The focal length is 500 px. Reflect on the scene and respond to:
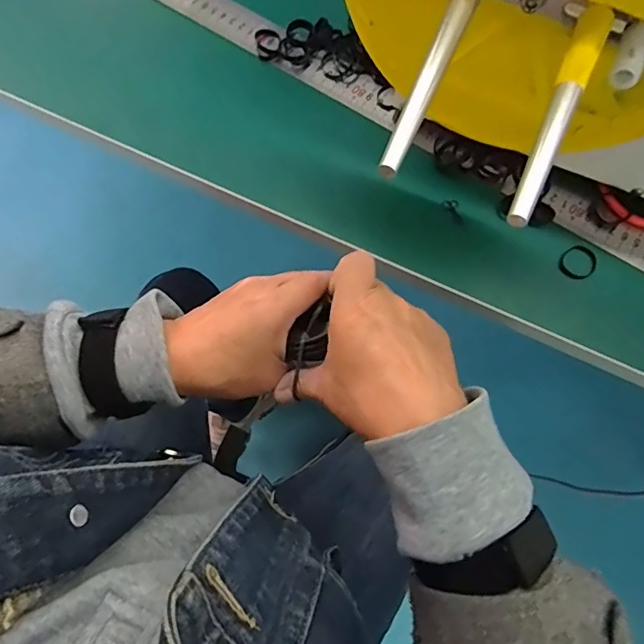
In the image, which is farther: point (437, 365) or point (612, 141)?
point (612, 141)

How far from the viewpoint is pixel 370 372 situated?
250mm

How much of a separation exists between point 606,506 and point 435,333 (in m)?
1.220

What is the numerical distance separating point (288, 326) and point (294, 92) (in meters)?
0.228

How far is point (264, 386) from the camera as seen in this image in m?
0.303

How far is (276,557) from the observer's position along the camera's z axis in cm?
24.7

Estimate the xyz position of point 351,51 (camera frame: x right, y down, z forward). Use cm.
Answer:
(2.4, -22.6, 41.5)

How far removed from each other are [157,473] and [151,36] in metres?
0.402

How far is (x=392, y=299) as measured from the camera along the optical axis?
0.886 ft

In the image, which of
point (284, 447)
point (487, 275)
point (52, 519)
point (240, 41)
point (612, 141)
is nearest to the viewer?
point (52, 519)

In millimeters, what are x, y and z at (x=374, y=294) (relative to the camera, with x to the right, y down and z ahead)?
(28, -15, 266)

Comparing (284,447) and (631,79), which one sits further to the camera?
(284,447)

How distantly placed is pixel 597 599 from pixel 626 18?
25.9 cm

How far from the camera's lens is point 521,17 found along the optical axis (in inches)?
9.79

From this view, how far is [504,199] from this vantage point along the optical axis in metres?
0.388

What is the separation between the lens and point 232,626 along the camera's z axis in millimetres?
183

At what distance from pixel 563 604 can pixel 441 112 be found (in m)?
0.273

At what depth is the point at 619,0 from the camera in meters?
0.220

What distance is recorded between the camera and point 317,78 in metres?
0.423

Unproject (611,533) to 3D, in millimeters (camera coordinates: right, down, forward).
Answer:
(692, 504, 1190)

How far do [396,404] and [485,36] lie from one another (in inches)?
7.79

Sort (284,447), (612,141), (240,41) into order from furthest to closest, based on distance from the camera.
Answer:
(284,447), (240,41), (612,141)

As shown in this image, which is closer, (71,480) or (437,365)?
(71,480)
